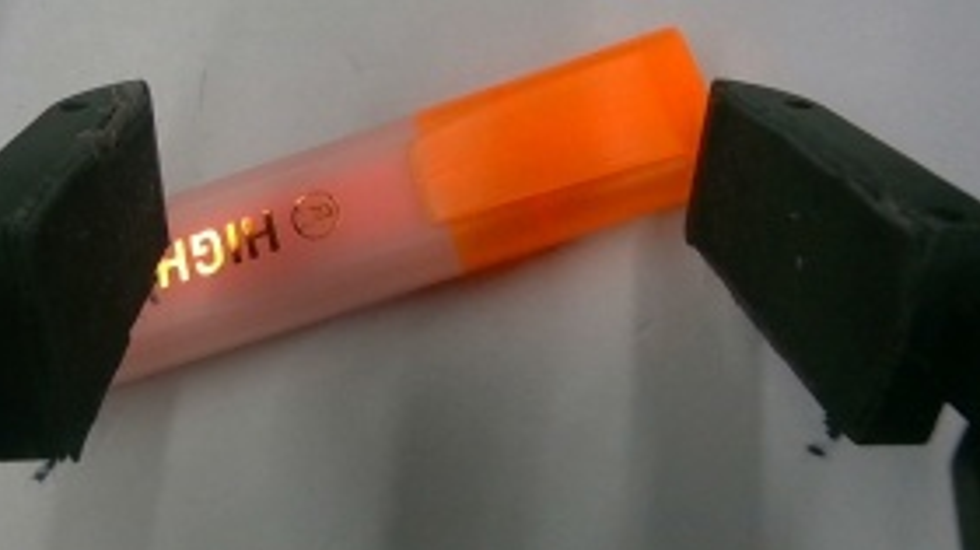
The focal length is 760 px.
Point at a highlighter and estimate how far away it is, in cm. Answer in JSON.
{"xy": [551, 155], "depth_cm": 10.6}
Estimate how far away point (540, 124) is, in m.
0.11
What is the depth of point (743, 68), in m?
0.12
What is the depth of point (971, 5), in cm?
11.1
